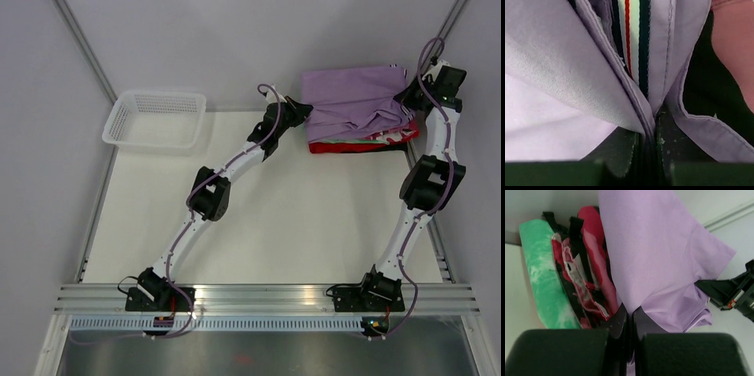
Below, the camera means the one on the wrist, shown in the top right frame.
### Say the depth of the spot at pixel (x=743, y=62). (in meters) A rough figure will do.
0.17 m.

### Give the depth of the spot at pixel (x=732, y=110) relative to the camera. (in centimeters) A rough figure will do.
17 cm.

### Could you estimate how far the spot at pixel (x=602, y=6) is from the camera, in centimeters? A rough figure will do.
14 cm.

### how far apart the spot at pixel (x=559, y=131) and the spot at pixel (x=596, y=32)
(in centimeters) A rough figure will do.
10 cm.

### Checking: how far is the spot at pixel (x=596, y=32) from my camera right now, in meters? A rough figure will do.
0.12 m.

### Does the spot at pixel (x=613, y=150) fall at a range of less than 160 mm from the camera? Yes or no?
Yes.

